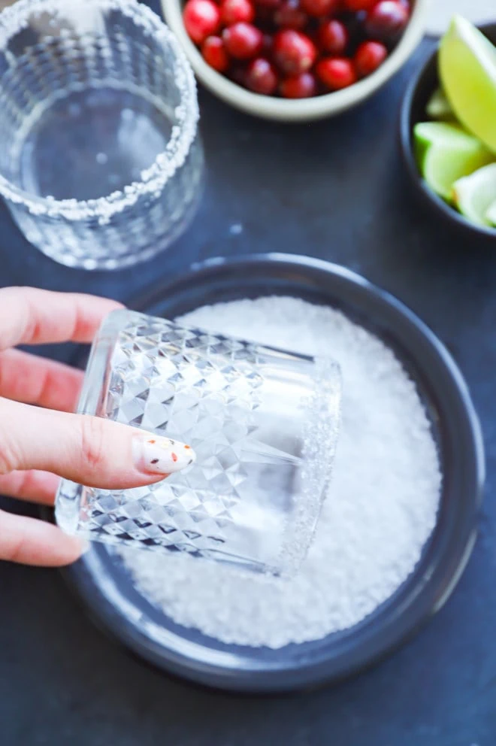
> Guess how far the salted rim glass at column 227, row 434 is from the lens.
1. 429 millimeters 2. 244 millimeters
1. 429 millimeters
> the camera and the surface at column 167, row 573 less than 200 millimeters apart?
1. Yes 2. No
2. No
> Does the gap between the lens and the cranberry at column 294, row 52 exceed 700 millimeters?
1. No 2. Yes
1. No
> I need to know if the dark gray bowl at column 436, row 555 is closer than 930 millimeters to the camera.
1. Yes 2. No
1. Yes
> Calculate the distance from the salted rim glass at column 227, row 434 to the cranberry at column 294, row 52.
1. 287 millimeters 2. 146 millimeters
2. 146 millimeters
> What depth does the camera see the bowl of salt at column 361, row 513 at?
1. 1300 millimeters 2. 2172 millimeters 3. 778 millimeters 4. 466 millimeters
4. 466 millimeters
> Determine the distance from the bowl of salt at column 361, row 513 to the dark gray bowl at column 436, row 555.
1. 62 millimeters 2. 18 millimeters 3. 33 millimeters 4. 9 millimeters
3. 33 millimeters
